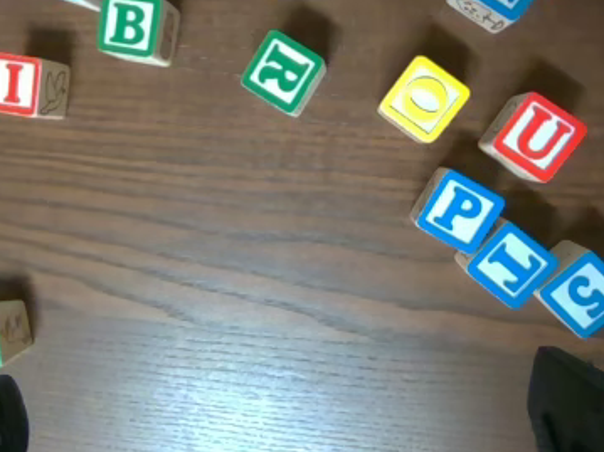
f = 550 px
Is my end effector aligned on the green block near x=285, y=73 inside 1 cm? No.
